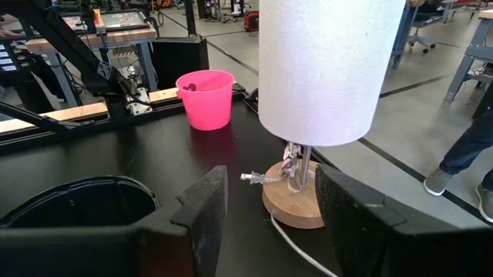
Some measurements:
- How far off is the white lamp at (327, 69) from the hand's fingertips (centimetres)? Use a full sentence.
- The Euclidean distance from the gripper fingertips to the white lamp at (327, 69) is 18.5 centimeters.
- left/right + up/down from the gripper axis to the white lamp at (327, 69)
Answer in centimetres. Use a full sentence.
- To center the white lamp at (327, 69) on the tool axis, the gripper moves 7.3 centimeters to the right and 3.1 centimeters up.
